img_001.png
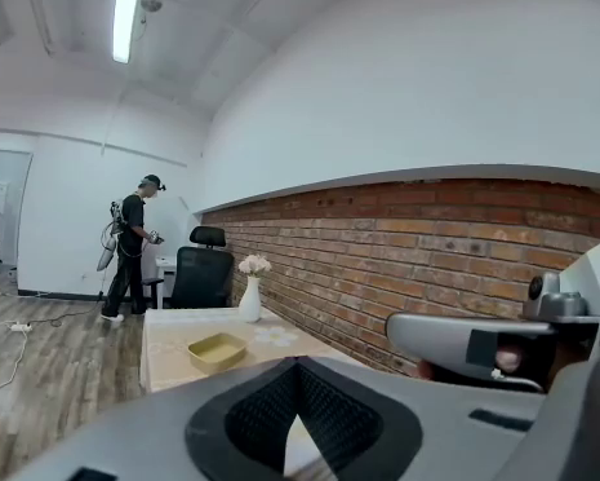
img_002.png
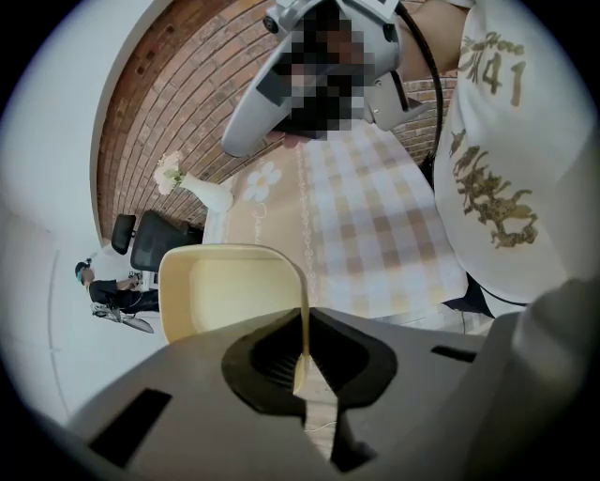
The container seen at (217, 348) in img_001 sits 52.1 cm from the camera.
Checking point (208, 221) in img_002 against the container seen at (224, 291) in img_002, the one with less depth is the container seen at (224, 291) in img_002.
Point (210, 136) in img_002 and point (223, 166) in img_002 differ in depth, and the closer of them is point (210, 136) in img_002.
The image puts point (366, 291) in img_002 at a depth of 24.3 cm.
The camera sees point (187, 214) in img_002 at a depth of 101.5 cm.
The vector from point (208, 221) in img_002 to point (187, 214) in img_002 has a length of 71.2 cm.
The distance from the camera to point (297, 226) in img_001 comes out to 117.9 cm.
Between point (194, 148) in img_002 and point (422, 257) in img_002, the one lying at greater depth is point (194, 148) in img_002.
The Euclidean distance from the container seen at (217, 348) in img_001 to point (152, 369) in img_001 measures 20.4 cm.
